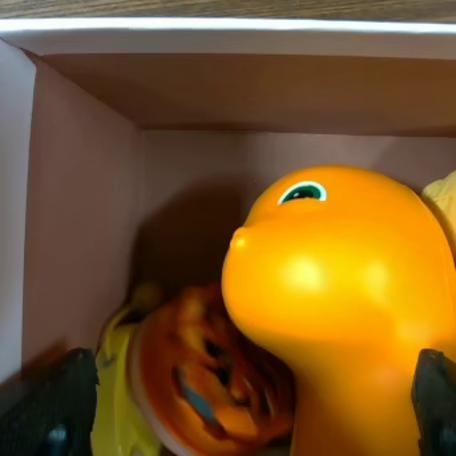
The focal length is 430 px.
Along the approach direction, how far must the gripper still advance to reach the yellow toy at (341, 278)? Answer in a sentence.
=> The approach-axis offset between the TCP and the yellow toy at (341, 278) is 0.6 in.
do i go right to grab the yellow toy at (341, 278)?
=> yes
